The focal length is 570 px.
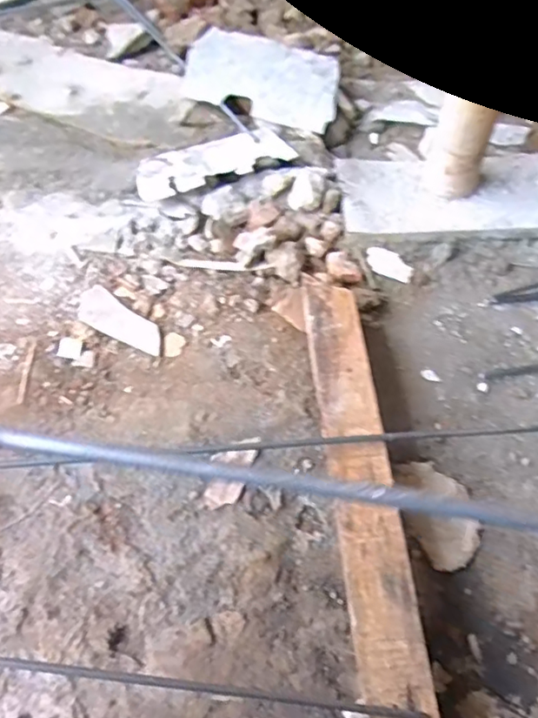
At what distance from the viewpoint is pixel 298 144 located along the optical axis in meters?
0.83

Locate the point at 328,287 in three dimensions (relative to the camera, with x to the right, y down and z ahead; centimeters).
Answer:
(7.0, -8.5, 68.1)

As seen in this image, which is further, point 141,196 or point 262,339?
point 141,196

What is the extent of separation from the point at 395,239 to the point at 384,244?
15 mm

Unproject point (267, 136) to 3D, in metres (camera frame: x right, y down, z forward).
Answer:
(-0.003, -0.327, 0.841)

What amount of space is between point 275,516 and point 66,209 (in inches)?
19.43

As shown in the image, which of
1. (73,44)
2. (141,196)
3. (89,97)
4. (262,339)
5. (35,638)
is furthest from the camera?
(73,44)

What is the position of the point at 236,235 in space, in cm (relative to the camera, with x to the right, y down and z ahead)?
(-4.3, -16.4, 76.1)

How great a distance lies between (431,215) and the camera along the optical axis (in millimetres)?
772

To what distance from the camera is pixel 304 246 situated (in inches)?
29.95

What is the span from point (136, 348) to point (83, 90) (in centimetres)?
48.5

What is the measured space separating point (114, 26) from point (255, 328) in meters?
0.68

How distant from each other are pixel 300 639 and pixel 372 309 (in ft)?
1.28

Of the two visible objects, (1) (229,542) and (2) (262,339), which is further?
(2) (262,339)

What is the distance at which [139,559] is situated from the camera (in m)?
0.56

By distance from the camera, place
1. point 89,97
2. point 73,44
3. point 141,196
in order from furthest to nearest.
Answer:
point 73,44 → point 89,97 → point 141,196

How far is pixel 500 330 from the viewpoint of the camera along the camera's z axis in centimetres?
71.0

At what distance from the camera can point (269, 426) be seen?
2.067ft

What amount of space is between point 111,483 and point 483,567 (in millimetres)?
381

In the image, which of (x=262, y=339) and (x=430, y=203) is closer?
(x=262, y=339)

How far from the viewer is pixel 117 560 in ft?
1.82

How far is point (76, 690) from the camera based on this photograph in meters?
0.52

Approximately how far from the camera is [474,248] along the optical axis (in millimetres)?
768
